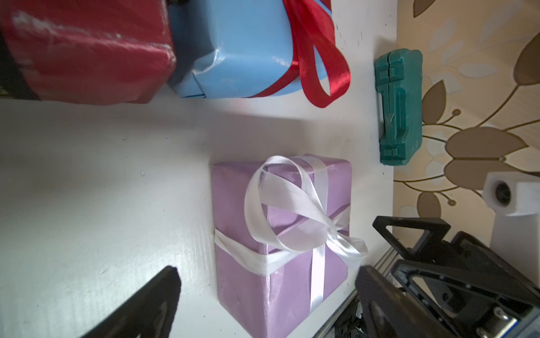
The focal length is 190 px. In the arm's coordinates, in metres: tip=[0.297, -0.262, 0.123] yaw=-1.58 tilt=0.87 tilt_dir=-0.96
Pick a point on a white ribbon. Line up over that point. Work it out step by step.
White ribbon: at (270, 190)
Spot straight below the gripper: (189, 227)
Gap right in the picture ≈ 0.025 m
Gap up in the picture ≈ 0.035 m
Picture right, in the arm's axes = (cos(yaw), sin(yaw)) = (cos(-1.58), sin(-1.58)) = (-0.009, -1.000)
Picture up, in the arm's axes = (-sin(yaw), cos(yaw)) = (1.000, -0.009)
Move = gap right × picture right + gap up × picture up = 0.025 × (-0.009, -1.000) + 0.035 × (1.000, -0.009) = (0.035, -0.025) m
Target = tip + move = (0.297, -0.262) + (0.035, -0.025) = (0.332, -0.287) m
Length of the move = √(0.035² + (-0.025)²) = 0.043 m
Lined up to begin with (within 0.02 m)? 0.043 ≥ 0.02, so no
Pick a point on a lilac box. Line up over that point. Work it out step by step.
Lilac box: at (267, 302)
Spot straight below the gripper: (189, 227)
Gap right in the picture ≈ 0.028 m
Gap up in the picture ≈ -0.043 m
Picture right, in the arm's axes = (cos(yaw), sin(yaw)) = (cos(-1.58), sin(-1.58)) = (-0.009, -1.000)
Picture up, in the arm's axes = (-sin(yaw), cos(yaw)) = (1.000, -0.009)
Move = gap right × picture right + gap up × picture up = 0.028 × (-0.009, -1.000) + (-0.043) × (1.000, -0.009) = (-0.043, -0.028) m
Target = tip + move = (0.297, -0.262) + (-0.043, -0.028) = (0.254, -0.290) m
Length of the move = √((-0.043)² + (-0.028)²) = 0.051 m
Lined up to begin with (within 0.02 m)? 0.051 ≥ 0.02, so no
